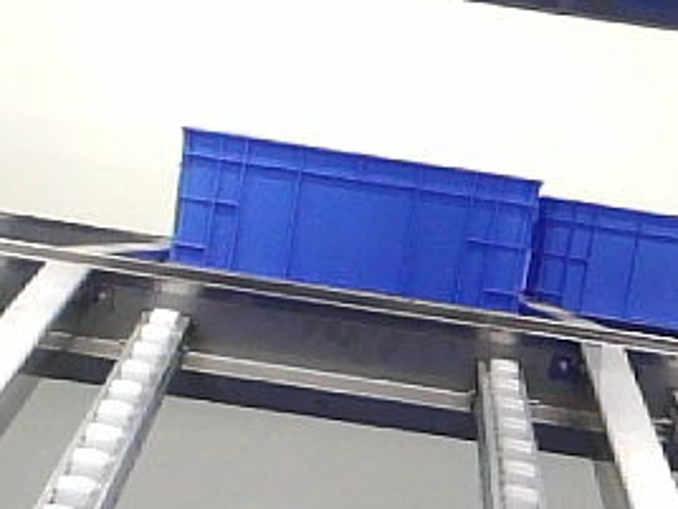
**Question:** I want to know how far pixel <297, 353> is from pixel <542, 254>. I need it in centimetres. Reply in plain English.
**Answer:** The distance separating pixel <297, 353> and pixel <542, 254> is roughly 61 cm.

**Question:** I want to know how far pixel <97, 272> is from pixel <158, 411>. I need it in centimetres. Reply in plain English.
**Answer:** The distance separating pixel <97, 272> and pixel <158, 411> is roughly 13 cm.

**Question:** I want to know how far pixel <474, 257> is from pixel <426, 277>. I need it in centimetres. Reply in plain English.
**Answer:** The distance separating pixel <474, 257> and pixel <426, 277> is roughly 5 cm.

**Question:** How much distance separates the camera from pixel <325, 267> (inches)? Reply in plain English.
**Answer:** In this image, the depth of pixel <325, 267> is roughly 51 in.

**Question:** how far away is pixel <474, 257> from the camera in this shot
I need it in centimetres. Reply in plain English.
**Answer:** From the viewpoint of this photo, pixel <474, 257> is 129 cm away.

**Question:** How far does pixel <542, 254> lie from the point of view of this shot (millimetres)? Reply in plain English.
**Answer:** Relative to the camera, pixel <542, 254> sits at a depth of 1535 mm.

